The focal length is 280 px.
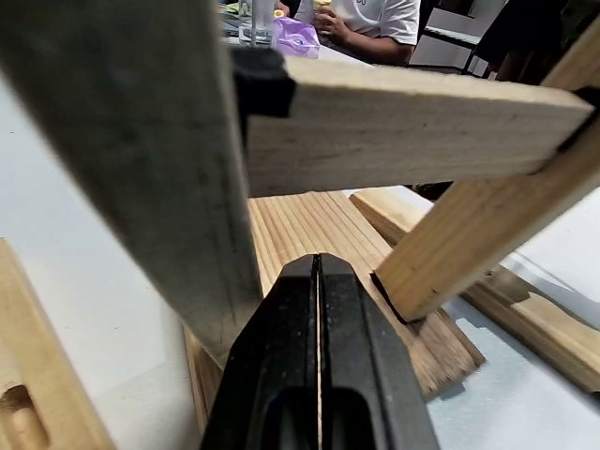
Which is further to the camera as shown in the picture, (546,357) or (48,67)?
(546,357)

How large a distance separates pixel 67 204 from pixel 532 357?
1.059 feet

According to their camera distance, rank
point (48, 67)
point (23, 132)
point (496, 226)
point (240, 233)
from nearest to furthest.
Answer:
point (48, 67)
point (240, 233)
point (496, 226)
point (23, 132)

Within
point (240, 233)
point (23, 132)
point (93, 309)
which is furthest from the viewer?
point (23, 132)

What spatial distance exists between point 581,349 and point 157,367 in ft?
0.755

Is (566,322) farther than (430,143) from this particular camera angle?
Yes

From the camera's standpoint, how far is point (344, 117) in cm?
5.5

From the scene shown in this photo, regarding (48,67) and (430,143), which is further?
(430,143)

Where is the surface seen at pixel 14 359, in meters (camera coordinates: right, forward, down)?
(-0.110, 0.104, 0.043)

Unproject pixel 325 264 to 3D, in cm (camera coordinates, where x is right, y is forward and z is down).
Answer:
(0.5, 8.8, 0.7)

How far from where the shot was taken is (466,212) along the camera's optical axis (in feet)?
0.403

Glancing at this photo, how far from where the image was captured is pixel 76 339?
5.34 inches

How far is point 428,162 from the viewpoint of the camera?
7.2 cm

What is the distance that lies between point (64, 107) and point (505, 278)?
0.800ft

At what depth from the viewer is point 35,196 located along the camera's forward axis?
20.2 cm

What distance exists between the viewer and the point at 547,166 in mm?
97

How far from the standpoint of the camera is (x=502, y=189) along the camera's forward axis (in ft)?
0.360

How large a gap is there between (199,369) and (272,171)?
10.6 cm

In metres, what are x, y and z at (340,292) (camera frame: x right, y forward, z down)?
(0.008, 0.073, 0.013)

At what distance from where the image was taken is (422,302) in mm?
143

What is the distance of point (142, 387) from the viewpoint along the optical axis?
0.126 meters

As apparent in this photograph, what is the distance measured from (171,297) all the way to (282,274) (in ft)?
0.098

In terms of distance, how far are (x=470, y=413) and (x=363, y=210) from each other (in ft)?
0.527
